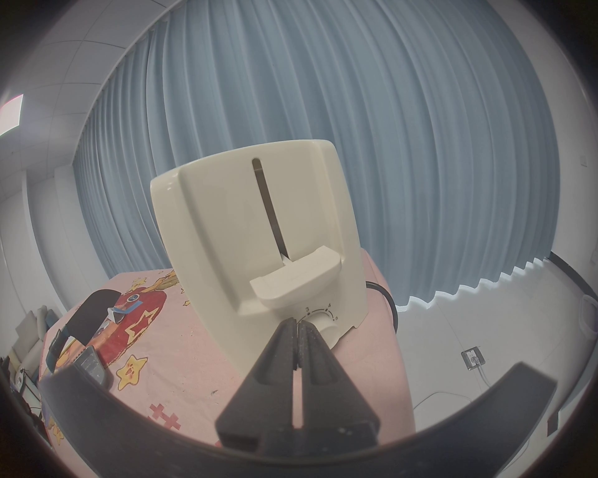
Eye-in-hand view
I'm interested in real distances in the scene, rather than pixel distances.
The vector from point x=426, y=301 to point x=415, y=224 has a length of 58.1 centimeters.
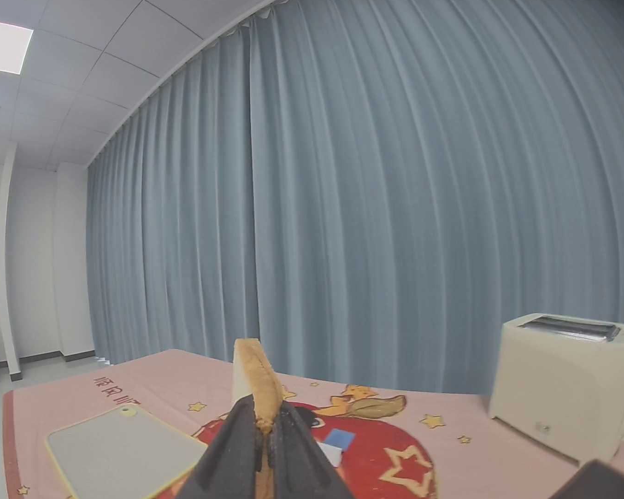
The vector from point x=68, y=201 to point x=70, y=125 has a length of 120.6 centimeters.
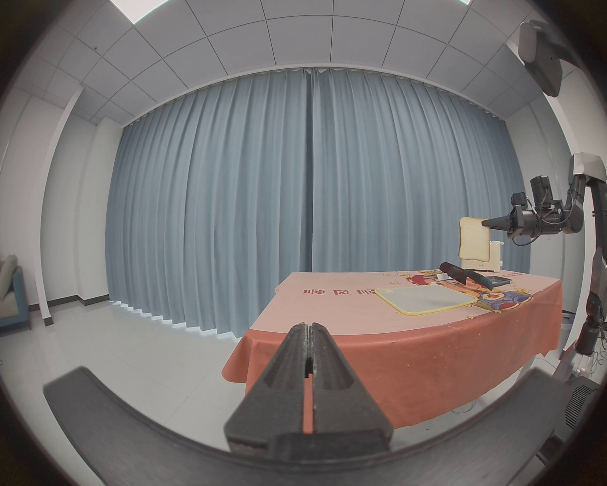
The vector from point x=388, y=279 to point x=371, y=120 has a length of 150.7 centimeters.
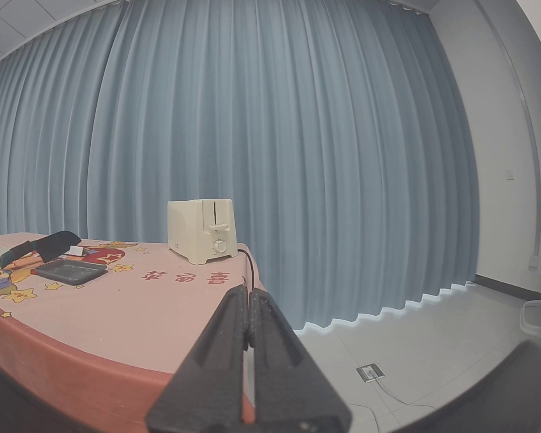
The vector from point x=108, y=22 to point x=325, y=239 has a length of 260.7 centimeters.
